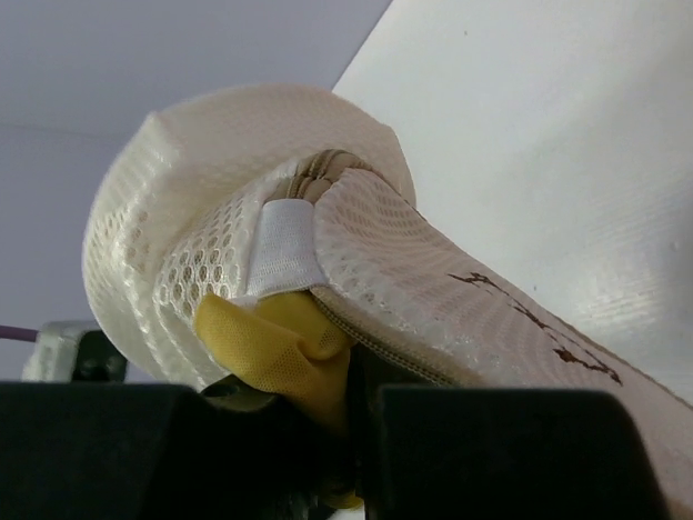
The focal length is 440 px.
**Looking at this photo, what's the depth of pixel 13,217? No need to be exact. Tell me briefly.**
Close to 678 millimetres.

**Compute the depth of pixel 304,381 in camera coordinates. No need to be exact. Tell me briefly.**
Depth: 78 millimetres.

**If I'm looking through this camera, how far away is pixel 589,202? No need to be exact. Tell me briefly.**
Approximately 314 millimetres.

